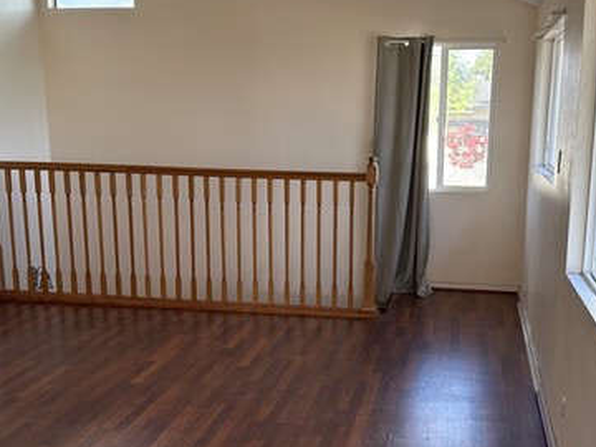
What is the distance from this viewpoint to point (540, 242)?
4362 mm

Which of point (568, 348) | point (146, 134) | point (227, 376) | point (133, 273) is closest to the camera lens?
point (568, 348)

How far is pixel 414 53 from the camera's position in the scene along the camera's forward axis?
5.85 metres

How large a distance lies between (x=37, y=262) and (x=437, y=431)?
4.43 meters

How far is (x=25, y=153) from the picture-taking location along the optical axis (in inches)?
254

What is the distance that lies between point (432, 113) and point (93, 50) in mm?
3015

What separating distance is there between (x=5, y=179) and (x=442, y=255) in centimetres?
357

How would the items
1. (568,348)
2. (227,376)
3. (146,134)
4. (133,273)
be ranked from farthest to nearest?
(146,134) → (133,273) → (227,376) → (568,348)

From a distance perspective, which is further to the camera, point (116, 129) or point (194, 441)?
point (116, 129)

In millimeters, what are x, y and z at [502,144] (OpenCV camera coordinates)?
(1695, -649, 5965)

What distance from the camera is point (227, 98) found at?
21.1ft

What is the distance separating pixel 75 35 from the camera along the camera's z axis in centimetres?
663

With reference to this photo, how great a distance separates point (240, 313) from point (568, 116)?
288 cm

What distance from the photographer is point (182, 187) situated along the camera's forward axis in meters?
6.68

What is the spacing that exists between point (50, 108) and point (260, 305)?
112 inches

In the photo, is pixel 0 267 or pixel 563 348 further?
pixel 0 267

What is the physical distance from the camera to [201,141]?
6545mm

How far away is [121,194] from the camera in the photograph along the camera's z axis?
266 inches

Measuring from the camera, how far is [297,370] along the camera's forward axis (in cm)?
421

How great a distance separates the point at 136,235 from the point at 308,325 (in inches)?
92.2

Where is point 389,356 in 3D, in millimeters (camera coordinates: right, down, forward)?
(574, 832, 4457)

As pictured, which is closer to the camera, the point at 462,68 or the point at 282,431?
the point at 282,431

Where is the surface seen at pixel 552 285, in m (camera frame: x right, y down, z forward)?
(1.29, 0.31, 3.59)
